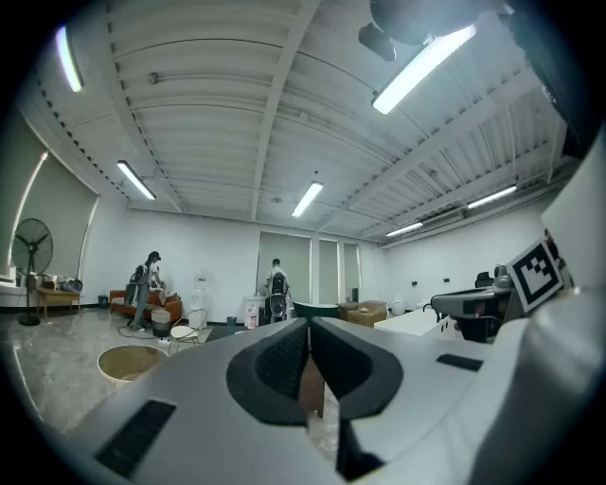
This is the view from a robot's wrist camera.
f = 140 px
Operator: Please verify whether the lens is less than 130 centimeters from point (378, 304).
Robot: No.
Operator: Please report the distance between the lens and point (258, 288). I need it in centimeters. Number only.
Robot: 343.5
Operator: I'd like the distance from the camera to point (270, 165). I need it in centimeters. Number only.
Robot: 198.8
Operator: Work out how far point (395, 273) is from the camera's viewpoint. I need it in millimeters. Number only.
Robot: 4810
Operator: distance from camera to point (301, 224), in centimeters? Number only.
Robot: 400.1
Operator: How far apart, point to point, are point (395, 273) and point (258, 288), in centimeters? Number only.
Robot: 476.6
